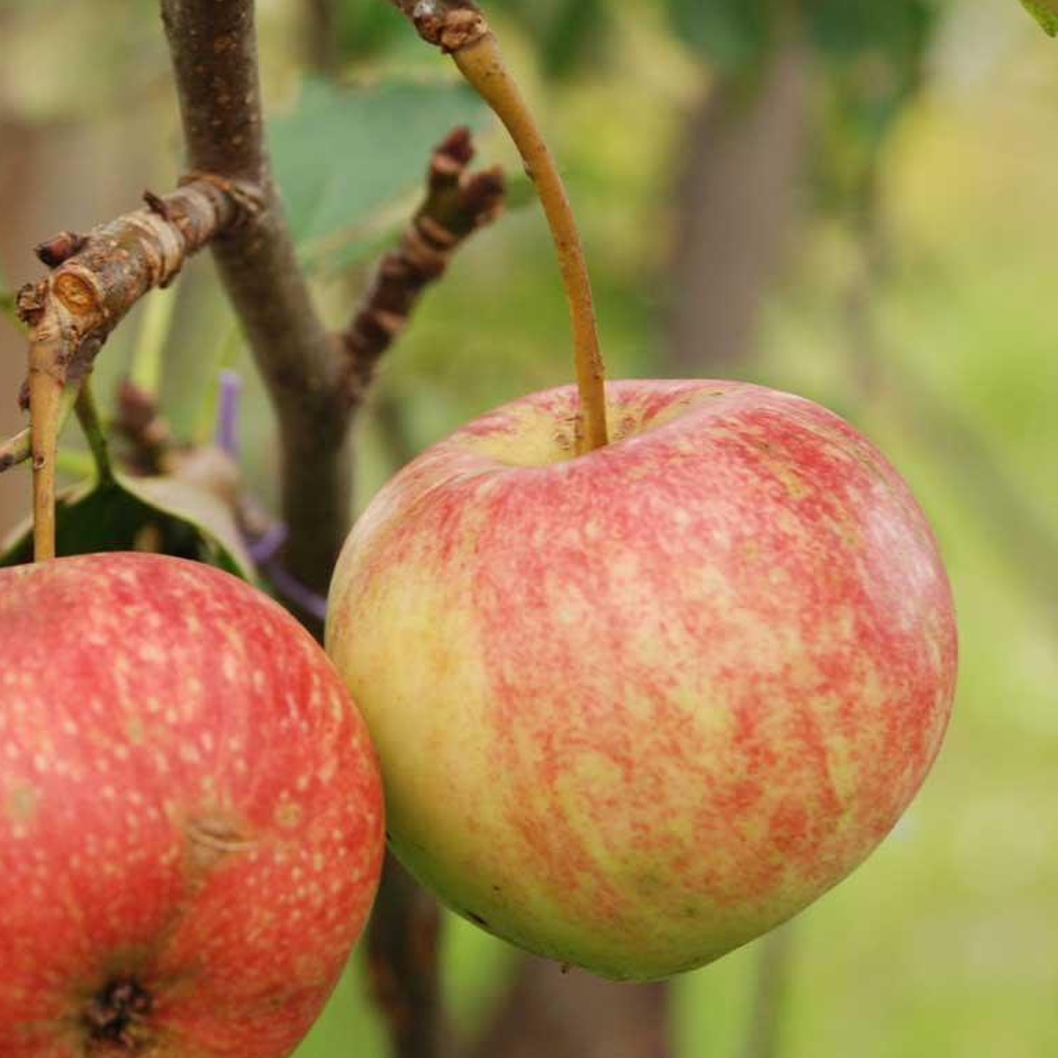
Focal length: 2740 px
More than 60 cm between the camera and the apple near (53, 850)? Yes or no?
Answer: No.
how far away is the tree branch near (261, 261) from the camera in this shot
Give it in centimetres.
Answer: 30.6 cm.
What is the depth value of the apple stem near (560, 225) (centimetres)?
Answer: 28.5 cm.
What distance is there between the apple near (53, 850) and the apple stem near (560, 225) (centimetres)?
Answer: 8.4 cm.
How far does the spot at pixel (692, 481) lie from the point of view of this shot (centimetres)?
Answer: 28.2 cm.
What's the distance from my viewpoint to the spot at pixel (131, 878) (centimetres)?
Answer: 26.4 cm.
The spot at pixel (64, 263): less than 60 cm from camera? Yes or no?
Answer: Yes.
